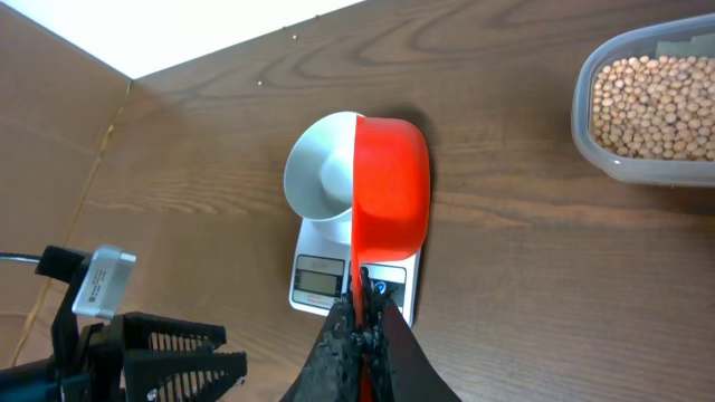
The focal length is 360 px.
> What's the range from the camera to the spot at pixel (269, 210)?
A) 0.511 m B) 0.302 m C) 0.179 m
A
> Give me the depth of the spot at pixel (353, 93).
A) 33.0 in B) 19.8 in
B
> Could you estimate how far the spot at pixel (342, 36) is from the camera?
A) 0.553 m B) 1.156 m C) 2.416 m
A
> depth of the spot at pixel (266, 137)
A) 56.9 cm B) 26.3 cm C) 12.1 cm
A
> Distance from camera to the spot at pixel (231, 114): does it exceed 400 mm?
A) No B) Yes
B
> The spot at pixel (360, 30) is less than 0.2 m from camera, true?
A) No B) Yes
A
